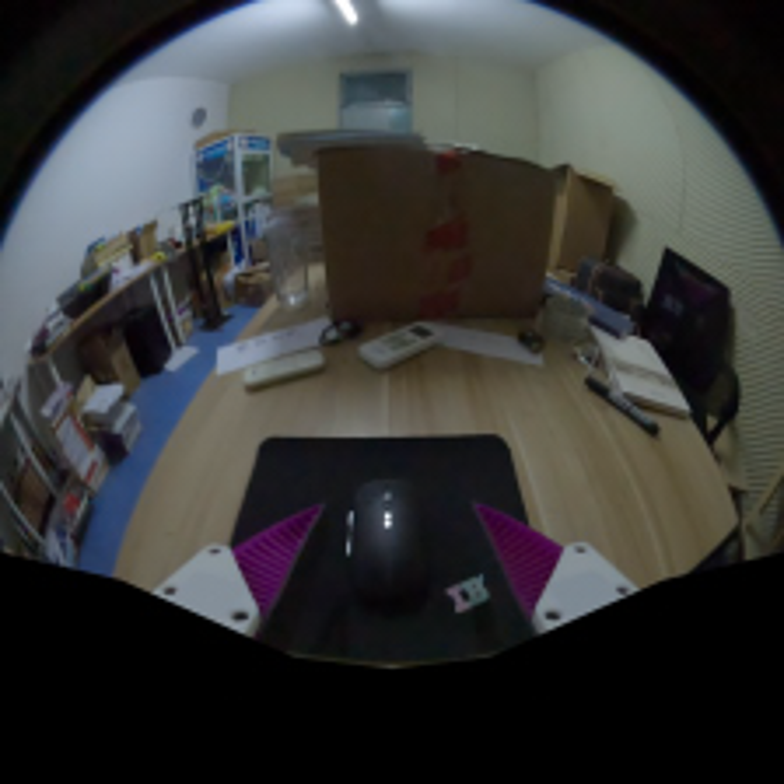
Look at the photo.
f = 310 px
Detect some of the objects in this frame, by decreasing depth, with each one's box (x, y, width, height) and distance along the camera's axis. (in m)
cardboard box: [234, 270, 39, 38], 2.392 m
cardboard box: [550, 164, 66, 109], 1.486 m
clear glass cup: [266, 210, 46, 98], 0.508 m
white paper sheet: [430, 322, 112, 46], 0.470 m
white paper sheet: [217, 318, 112, 56], 0.454 m
white remote control: [357, 322, 81, 49], 0.438 m
cardboard box: [318, 147, 238, 175], 0.429 m
white remote control: [245, 350, 81, 38], 0.415 m
open notebook: [592, 326, 98, 90], 0.393 m
black marker pen: [584, 374, 74, 64], 0.367 m
black computer mouse: [346, 480, 81, 132], 0.184 m
black mouse pad: [231, 438, 301, 227], 0.174 m

